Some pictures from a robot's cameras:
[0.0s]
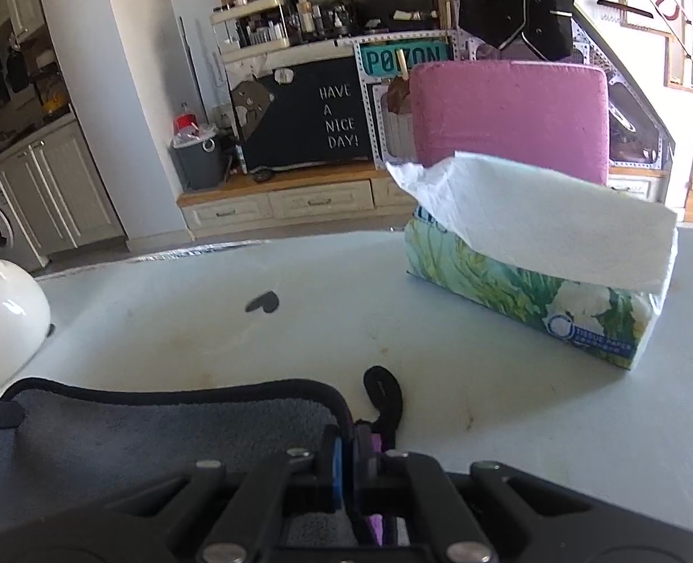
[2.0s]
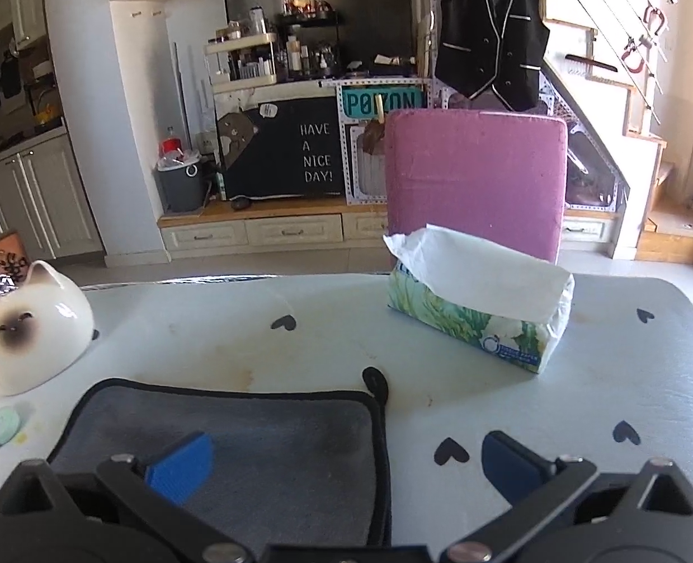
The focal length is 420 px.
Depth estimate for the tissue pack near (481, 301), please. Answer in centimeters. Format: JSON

{"estimate_cm": 33.8}

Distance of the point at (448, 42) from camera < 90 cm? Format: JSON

{"estimate": false}

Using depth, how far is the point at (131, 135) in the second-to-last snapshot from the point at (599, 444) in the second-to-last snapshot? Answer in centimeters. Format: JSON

{"estimate_cm": 216.6}

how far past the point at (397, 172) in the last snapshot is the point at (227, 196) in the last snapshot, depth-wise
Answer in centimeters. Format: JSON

{"estimate_cm": 49.8}

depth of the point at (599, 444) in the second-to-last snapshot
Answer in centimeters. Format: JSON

{"estimate_cm": 17.4}

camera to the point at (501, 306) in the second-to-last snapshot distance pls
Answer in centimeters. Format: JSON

{"estimate_cm": 25.3}

